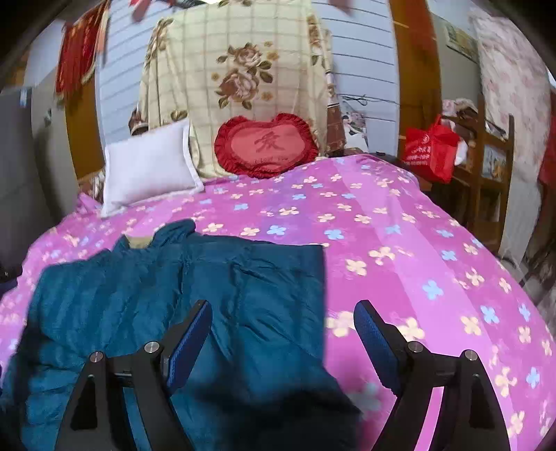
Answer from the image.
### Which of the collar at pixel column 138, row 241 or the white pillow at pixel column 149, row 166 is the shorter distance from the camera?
the collar

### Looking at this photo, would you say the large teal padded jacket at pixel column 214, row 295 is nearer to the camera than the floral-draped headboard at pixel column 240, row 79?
yes

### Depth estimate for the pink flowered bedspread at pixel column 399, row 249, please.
33.9 cm

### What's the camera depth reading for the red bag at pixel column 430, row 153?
74.8 cm

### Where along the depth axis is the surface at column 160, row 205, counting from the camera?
59.9 cm

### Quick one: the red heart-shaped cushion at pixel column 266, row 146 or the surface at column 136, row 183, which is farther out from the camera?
the red heart-shaped cushion at pixel column 266, row 146

